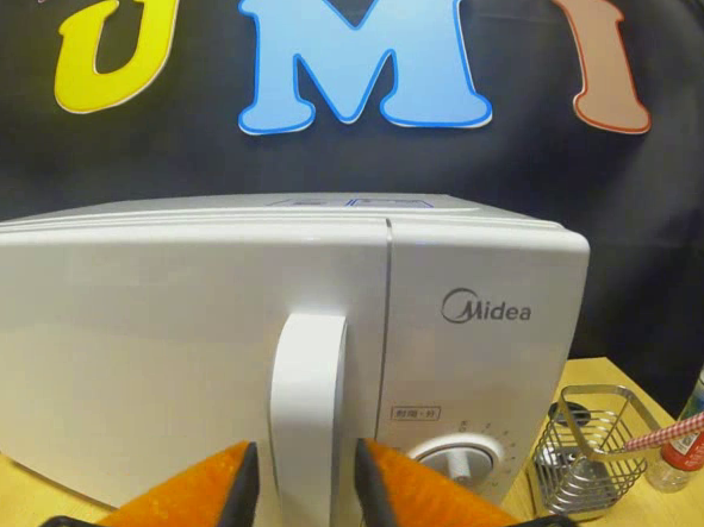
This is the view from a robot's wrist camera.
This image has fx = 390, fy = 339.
Tell me if the white microwave @ (157, 347) is nearer to the camera than 29 cm. Write 1 for yes and 0 for no.
=> 1
If I'm looking through this camera, how far away is the point at (550, 143)? Give it in cm. Digits only.
=> 46.2
If you stretched a string from the white microwave @ (157, 347) straight to the round knob @ (455, 457), how long would it be? Give it in cm. Digits only.
=> 12.8
Work out how far the point at (91, 93) is from the camera's viewpoint. Give it in cm. Digits only.
=> 50.9
how much deeper in the frame is the point at (491, 69) than the point at (446, 449)
Give it in cm. Digits only.
=> 31.7
what is distance of the round knob @ (455, 457) to the camera
Give it in cm. Digits only.
=> 13.1
Depth to the point at (603, 308), please. Give it in cm. Digits only.
=> 47.8
